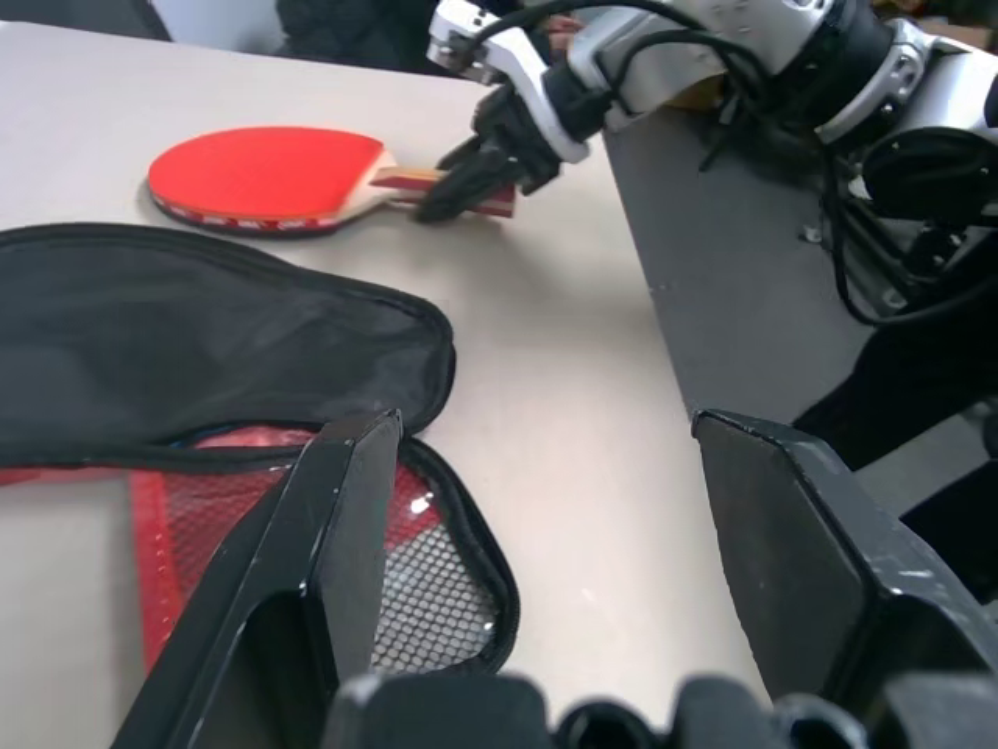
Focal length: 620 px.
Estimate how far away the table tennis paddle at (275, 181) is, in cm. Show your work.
True span ≈ 18.2 cm
Edge pixels: (148, 181), (434, 181)
Span in the image = 434 − 148 = 286 px
Distance = focal length × true span / span in the image = 620 × 18.2 / 286 = 39.5 cm
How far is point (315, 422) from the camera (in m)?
0.253
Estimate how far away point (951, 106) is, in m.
0.286
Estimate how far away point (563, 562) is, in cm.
24.6
